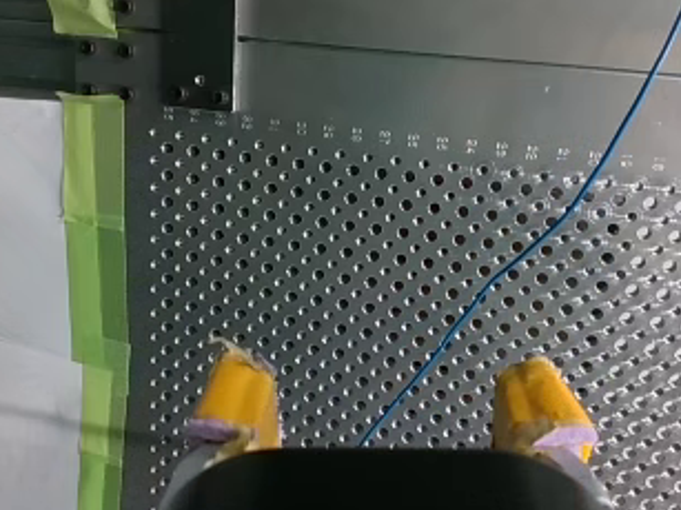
The point at (x=134, y=333) to the point at (x=191, y=38), how far in centimeters? Return JSON.
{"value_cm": 23.3}
The point at (x=675, y=375) to the point at (x=178, y=209), how far in centimeters? Return JSON.
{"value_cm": 37.8}
The point at (x=531, y=251) to the point at (x=613, y=364), how far in centimeters? Return JSON.
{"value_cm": 10.0}
Checking: how far is the point at (x=675, y=375) from my camera right now in centimeters? Return JSON.
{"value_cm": 45.1}
Estimate how far from the lens the point at (x=178, y=209) is. (Unit: centimeters) Return JSON.
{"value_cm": 51.2}
Identify the one closer to the camera: the point at (x=639, y=309) or the point at (x=134, y=333). Return JSON.
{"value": "point at (x=639, y=309)"}
From the camera's point of view, is the point at (x=613, y=364) more than 60 centimeters away? Return JSON.
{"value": false}
